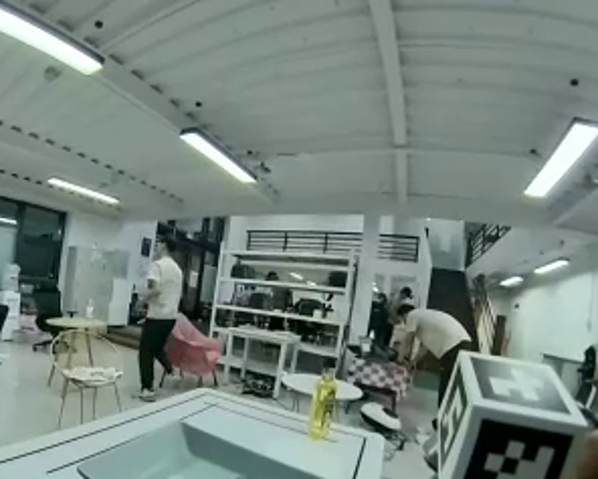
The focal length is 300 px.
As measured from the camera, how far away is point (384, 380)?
118.54 inches

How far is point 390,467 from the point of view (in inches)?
75.57

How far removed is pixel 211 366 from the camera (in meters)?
2.90

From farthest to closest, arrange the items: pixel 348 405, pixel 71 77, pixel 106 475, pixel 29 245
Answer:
pixel 29 245
pixel 348 405
pixel 71 77
pixel 106 475

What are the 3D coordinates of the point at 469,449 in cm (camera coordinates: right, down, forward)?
(9.0, 9.4, 12.2)

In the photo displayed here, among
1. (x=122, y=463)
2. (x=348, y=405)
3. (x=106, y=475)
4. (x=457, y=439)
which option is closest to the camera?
(x=457, y=439)

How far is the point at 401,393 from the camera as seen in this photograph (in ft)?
9.77

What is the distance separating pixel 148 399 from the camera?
2357mm

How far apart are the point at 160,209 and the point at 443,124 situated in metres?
4.06

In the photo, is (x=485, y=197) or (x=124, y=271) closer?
(x=485, y=197)

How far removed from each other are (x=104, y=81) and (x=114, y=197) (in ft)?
8.64

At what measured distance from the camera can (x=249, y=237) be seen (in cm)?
504.1

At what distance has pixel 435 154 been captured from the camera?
3.29 m

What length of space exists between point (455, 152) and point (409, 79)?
3.219ft

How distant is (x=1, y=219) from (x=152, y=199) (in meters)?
2.63

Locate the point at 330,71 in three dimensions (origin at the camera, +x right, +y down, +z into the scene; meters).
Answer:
(0.268, -1.277, 2.376)

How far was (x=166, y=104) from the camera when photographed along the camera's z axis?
2.67m

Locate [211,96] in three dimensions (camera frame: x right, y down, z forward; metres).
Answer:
(-0.722, -1.316, 2.696)

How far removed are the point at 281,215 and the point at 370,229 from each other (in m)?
1.28

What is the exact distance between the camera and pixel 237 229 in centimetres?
503.2

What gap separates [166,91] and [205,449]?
2.99m

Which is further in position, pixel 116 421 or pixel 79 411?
pixel 79 411

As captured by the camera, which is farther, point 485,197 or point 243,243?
point 243,243
